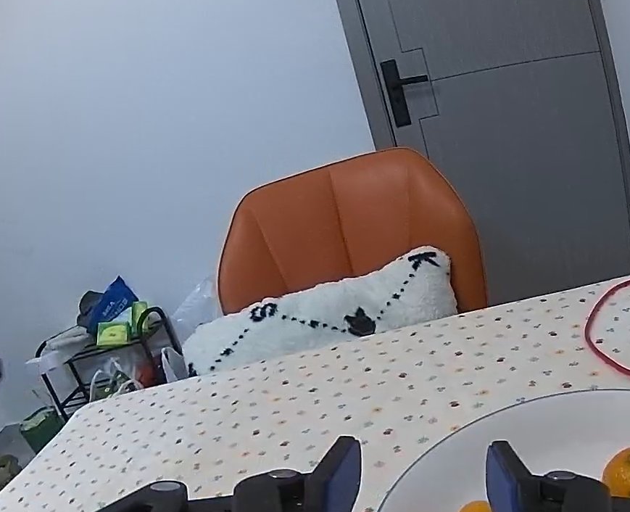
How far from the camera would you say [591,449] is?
26.6 cm

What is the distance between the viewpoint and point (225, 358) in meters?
0.885

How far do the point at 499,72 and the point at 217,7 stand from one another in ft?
3.403

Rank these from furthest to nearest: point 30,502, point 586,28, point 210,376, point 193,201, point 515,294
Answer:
point 193,201 → point 515,294 → point 586,28 → point 210,376 → point 30,502

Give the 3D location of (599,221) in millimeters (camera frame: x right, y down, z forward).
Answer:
(1024, -147, 1775)

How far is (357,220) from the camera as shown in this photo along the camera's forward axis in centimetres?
101.7

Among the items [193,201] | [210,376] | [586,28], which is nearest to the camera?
[210,376]

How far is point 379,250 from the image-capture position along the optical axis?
1.002 meters

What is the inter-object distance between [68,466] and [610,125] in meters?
1.878

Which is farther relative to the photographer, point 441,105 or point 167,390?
point 441,105

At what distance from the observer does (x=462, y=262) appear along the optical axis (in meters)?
0.895

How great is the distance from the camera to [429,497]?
0.874ft

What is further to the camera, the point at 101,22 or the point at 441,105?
the point at 101,22

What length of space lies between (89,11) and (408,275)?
183.5 centimetres

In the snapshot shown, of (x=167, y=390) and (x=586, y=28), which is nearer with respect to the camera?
(x=167, y=390)

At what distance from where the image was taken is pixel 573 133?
1714mm

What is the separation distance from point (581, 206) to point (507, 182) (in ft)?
0.944

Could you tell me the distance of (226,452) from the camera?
0.437 meters

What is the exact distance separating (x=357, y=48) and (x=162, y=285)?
118.4 cm

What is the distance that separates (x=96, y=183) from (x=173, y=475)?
1.922 m

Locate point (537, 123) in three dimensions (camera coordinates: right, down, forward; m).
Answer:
(0.751, -0.478, 1.731)

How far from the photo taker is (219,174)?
200.7 centimetres

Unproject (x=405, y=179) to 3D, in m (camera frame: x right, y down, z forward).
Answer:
(0.163, -0.141, 0.977)
